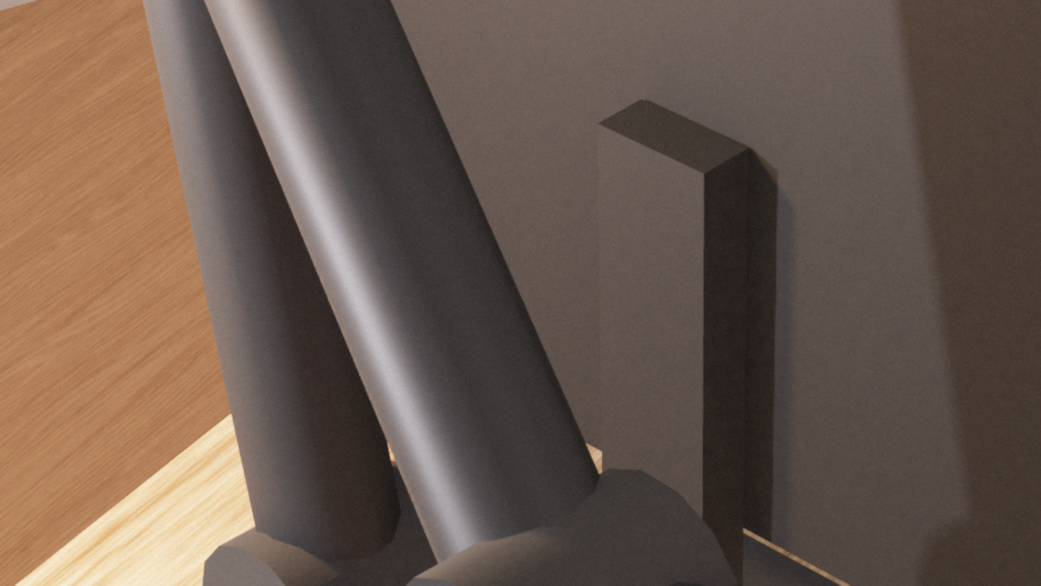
If I'm looking through this camera, how far away is the spot at x=7, y=254? In m, please. -> 3.51
Tell me the distance between the spot at x=7, y=254 and the spot at x=638, y=507. In m, please. -> 2.48
Identify whichever of the spot at x=638, y=507 and the spot at x=516, y=262 lies farther from the camera. -> spot at x=516, y=262
Distance of the spot at x=569, y=227 from camera < 2 metres? Yes or no? -> yes
Tell me how much more distant the spot at x=445, y=50 is than the spot at x=389, y=497. In m, please. -> 0.22
How far into the scene is the spot at x=21, y=97, counting from the camera? In m, please. -> 3.75
